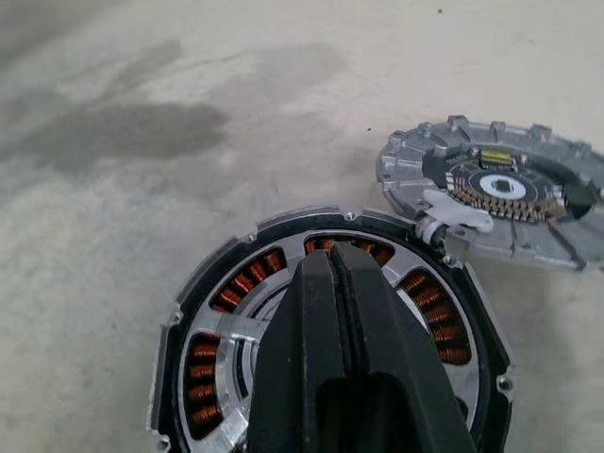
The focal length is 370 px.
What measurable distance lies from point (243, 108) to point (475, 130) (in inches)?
5.16

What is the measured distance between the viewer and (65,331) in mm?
143

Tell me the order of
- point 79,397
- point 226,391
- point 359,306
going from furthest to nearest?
point 79,397 → point 226,391 → point 359,306

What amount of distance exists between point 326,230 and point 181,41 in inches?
9.78

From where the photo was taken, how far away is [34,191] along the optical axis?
20.6 centimetres

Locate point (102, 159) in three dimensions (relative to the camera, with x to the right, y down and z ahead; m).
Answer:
(-0.116, -0.042, 0.214)

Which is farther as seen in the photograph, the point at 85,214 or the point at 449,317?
the point at 85,214

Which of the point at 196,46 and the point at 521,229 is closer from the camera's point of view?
the point at 521,229

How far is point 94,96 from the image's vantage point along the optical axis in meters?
0.266

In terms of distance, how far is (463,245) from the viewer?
0.110 meters

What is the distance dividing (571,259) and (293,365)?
0.091 metres

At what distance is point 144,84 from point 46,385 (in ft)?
0.688

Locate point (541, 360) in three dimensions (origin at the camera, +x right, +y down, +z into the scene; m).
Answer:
(0.073, 0.039, 0.112)

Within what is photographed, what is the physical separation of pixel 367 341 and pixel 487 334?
5.5 cm

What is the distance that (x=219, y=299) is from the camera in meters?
0.115

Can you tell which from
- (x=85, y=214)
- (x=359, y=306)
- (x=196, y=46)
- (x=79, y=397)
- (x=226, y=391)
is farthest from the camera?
(x=196, y=46)

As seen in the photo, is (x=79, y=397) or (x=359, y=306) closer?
(x=359, y=306)

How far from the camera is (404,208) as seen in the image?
122mm

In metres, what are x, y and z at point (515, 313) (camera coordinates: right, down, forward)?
(0.071, 0.027, 0.121)

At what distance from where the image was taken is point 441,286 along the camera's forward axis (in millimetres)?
105

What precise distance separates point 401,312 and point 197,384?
0.063 metres

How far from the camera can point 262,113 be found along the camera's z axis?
0.215 meters

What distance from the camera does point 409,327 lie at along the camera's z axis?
67 mm
